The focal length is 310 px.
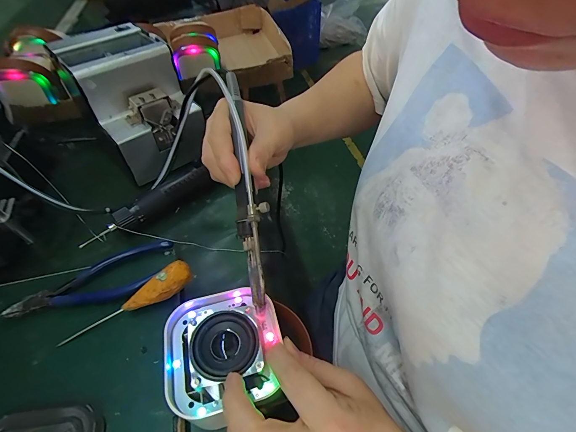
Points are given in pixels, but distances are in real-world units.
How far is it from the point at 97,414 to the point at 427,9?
396 mm

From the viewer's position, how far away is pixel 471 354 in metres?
0.161

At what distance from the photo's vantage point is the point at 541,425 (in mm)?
139

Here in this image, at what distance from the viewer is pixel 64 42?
39.3cm

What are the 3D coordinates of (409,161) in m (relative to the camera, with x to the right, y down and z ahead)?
(0.089, -0.040, 0.229)

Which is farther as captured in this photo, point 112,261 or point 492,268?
point 112,261

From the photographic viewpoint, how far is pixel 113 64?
1.258 ft

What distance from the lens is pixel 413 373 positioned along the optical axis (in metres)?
0.201

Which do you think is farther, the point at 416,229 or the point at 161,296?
the point at 161,296

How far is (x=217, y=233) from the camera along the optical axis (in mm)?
387

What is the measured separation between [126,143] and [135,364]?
0.261 m

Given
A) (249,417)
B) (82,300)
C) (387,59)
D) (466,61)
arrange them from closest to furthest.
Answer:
(249,417) < (466,61) < (82,300) < (387,59)

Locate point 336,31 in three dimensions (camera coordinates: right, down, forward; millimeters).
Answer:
(391, -1485, 2516)

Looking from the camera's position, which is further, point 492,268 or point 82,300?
point 82,300

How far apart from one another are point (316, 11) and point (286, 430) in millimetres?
2625

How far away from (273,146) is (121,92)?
26.3 centimetres

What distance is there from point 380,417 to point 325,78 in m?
0.378

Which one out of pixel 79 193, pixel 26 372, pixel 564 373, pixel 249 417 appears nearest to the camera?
pixel 564 373

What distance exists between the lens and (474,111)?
194 mm

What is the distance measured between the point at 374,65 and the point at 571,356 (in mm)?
341

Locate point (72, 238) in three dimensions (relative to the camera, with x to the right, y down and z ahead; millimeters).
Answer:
(-262, 27, 380)

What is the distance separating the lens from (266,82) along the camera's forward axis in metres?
0.621

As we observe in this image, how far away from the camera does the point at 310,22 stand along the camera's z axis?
2292 mm
